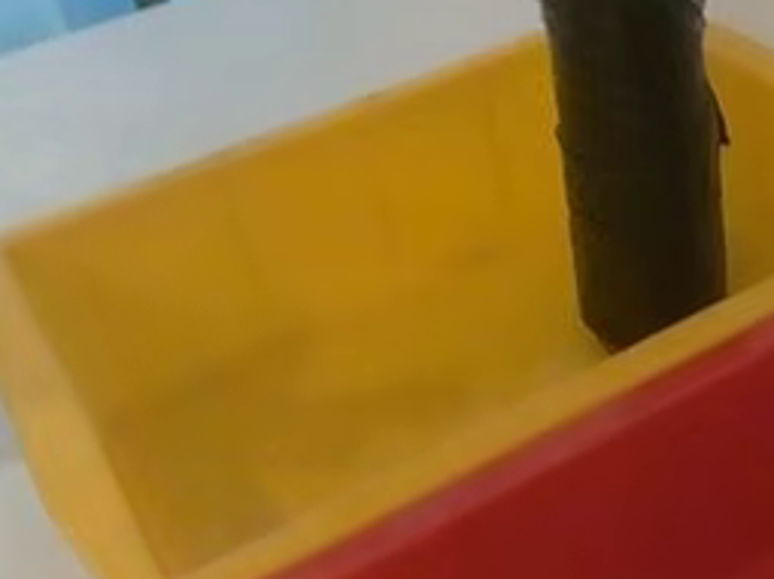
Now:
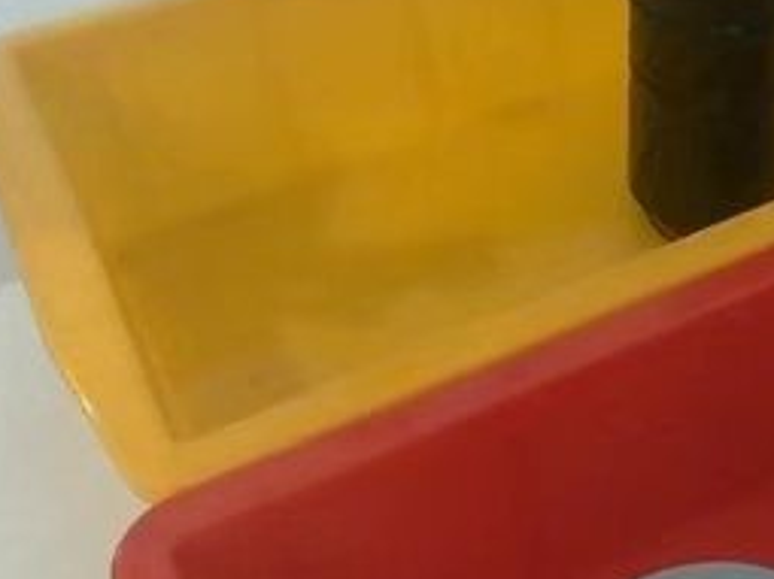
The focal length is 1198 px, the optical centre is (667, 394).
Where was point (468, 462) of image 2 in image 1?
[440, 572]
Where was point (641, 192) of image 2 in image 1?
[589, 315]
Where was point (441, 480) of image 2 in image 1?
out of view
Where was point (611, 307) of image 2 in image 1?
[560, 419]
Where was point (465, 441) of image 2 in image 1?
[435, 552]
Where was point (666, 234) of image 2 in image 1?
[612, 349]
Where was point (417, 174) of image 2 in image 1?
[384, 323]
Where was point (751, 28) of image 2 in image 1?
[671, 159]
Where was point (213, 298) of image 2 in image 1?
[200, 456]
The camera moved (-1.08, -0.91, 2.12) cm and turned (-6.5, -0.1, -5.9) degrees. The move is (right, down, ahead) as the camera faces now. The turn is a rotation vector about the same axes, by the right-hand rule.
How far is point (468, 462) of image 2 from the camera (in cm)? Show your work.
In image 1: (440, 572)
Lens distortion: small
With the camera's turn undone = (440, 572) rotated by (6.5, 0.1, 5.9) degrees = (434, 411)
Disparity in y = 411 - 462 = -51 px
Pixels from centre = 411 - 394 = 17 px
Depth = (focal length * move down - pixels from centre * move ahead) / disparity = (1198 * (-0.91) - 17 * 2.12) / (-51) = (-1090.18 - 36.04) / (-51) = -1126.22 / (-51) = 22.1 cm
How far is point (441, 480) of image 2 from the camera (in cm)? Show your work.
In image 1: out of view, so can't triangulate
Depth ~ 23.0 cm
